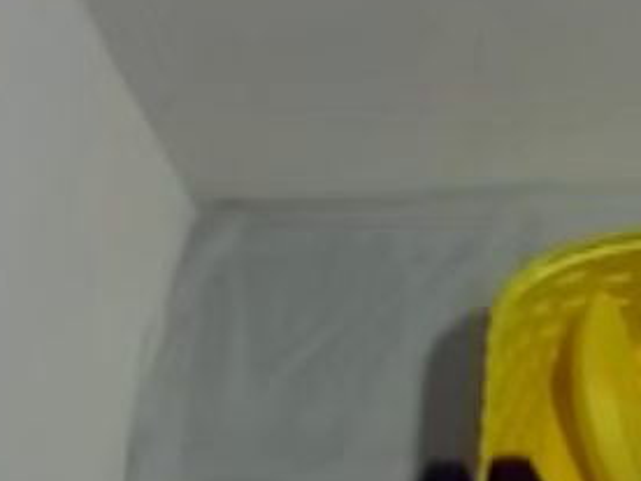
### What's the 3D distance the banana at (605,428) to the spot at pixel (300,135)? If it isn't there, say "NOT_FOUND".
30.3 cm

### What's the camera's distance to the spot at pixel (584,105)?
56.9 cm

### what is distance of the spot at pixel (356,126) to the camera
62.7 cm

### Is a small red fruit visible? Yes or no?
no

